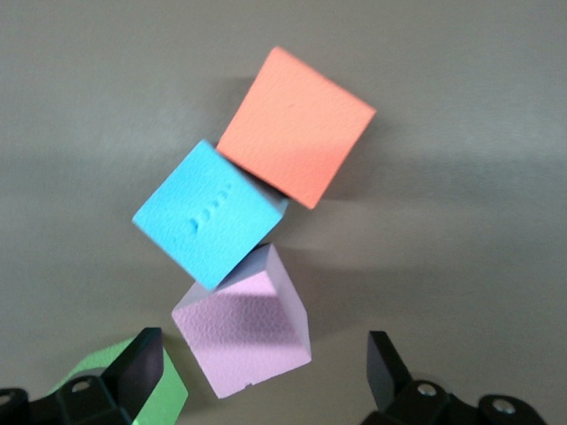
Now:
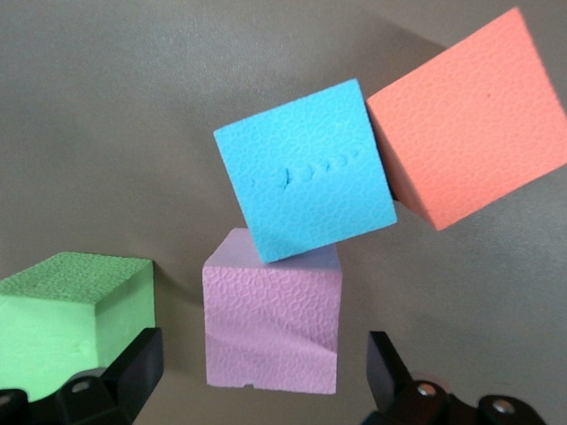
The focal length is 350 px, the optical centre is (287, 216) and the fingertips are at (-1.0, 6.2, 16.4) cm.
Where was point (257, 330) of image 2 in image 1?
[231, 341]
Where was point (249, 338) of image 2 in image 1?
[228, 349]
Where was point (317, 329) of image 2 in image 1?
[271, 319]
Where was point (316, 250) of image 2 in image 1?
[242, 263]
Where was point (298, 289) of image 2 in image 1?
[243, 297]
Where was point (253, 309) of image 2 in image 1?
[220, 326]
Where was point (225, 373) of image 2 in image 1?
[226, 383]
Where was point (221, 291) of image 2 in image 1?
[192, 324]
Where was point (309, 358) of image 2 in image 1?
[276, 343]
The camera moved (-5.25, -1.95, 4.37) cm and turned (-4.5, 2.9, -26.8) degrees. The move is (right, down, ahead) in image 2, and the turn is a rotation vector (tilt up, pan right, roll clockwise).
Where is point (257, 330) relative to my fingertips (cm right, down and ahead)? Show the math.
In image 1: (231, 341)
Lens distortion: small
With the camera's turn undone = (231, 341) rotated by (4.5, -2.9, 26.8) degrees = (171, 271)
Parallax in x = 171 − 257 = -86 px
Pixels from centre = 171 − 287 = -116 px
Depth = (focal length × move right − pixels from centre × move ahead) / parallax = (350 × (-5.25) − (-116) × 4.37) / (-86) = (-1837.5 − (-506.92)) / (-86) = -1330.58 / (-86) = 15.5 cm
Right of the camera = (x − centre x) × depth / focal length = (257 − 287) × 15.5 / 350 = -1.3 cm
Down from the camera = (y − centre y) × depth / focal length = (330 − 216) × 15.5 / 350 = 5.0 cm
Offset = (right, down, depth) − fingertips = (-1.3, 5.0, 15.5) − (-1.0, 6.2, 16.4) = (-0.3, -1.2, -0.9) cm
Between the fingers? maybe
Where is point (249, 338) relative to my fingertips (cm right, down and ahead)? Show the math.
In image 1: (228, 349)
Lens distortion: small
With the camera's turn undone = (228, 349) rotated by (4.5, -2.9, 26.8) degrees = (165, 277)
Parallax in x = 165 − 249 = -84 px
Pixels from centre = 165 − 287 = -122 px
Depth = (focal length × move right − pixels from centre × move ahead) / parallax = (350 × (-5.25) − (-122) × 4.37) / (-84) = (-1837.5 − (-533.14)) / (-84) = -1304.36 / (-84) = 15.5 cm
Right of the camera = (x − centre x) × depth / focal length = (249 − 287) × 15.5 / 350 = -1.7 cm
Down from the camera = (y − centre y) × depth / focal length = (338 − 216) × 15.5 / 350 = 5.4 cm
Offset = (right, down, depth) − fingertips = (-1.7, 5.4, 15.5) − (-1.0, 6.2, 16.4) = (-0.7, -0.8, -0.9) cm
Between the fingers? yes
